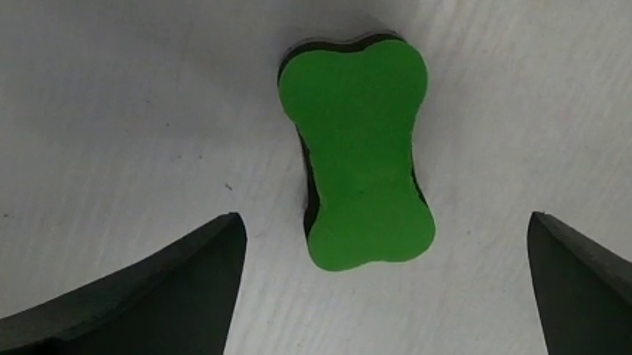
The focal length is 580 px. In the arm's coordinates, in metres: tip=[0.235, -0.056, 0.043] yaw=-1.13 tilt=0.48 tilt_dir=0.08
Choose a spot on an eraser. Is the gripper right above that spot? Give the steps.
Eraser: pixel (359, 156)
Where the gripper would land: (352, 184)
Gap right in the picture ≈ 0.002 m
Gap up in the picture ≈ 0.010 m
Picture right, in the arm's axes = (cos(yaw), sin(yaw)) = (cos(-1.13), sin(-1.13)) = (0.427, -0.904)
Picture up, in the arm's axes = (-sin(yaw), cos(yaw)) = (0.904, 0.427)
Move = gap right × picture right + gap up × picture up = 0.002 × (0.427, -0.904) + 0.010 × (0.904, 0.427) = (0.010, 0.002) m
New position = tip + move = (0.235, -0.056) + (0.010, 0.002) = (0.245, -0.054) m
Distance to move = √(0.010² + 0.002²) = 0.010 m
Lined up (within 0.02 m)? 0.010 < 0.02, so yes
